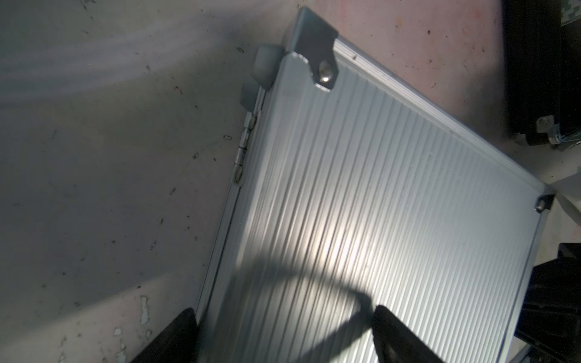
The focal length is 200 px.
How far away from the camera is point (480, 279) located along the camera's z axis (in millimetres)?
120

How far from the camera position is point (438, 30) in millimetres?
163

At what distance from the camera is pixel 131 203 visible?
10.6cm

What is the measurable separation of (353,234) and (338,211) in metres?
0.012

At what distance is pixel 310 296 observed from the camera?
3.27 inches

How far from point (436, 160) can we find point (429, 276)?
56mm

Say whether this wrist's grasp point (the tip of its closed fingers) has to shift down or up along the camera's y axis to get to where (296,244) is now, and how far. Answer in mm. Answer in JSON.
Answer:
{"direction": "up", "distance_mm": 29}

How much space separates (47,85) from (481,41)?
30.6 centimetres

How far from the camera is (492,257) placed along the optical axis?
0.402 feet

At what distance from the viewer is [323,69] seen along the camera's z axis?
7.8 centimetres

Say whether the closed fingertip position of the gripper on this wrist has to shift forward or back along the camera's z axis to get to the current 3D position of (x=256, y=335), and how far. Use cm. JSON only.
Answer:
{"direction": "back", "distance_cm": 1.8}

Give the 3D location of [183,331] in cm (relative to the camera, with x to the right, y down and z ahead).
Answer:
(-3.8, 5.0, 7.5)

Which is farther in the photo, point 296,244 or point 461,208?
point 461,208

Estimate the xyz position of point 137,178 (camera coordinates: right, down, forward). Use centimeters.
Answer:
(-7.8, -0.4, 10.6)

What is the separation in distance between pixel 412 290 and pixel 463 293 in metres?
0.041

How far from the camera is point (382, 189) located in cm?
9.1

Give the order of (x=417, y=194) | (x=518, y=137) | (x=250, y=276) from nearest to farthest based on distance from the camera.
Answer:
1. (x=250, y=276)
2. (x=417, y=194)
3. (x=518, y=137)

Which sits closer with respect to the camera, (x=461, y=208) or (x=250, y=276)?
(x=250, y=276)

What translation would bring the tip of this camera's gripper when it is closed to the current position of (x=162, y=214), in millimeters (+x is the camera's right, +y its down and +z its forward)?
(-68, -36, 16)

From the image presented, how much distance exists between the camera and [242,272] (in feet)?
0.244

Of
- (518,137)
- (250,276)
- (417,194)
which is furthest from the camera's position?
(518,137)

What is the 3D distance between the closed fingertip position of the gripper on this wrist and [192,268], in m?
0.061

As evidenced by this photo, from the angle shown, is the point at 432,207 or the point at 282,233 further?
the point at 432,207

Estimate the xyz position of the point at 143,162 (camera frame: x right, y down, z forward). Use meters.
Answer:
(-0.075, -0.012, 0.106)

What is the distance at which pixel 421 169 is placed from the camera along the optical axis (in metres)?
0.098

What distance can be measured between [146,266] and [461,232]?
173 millimetres
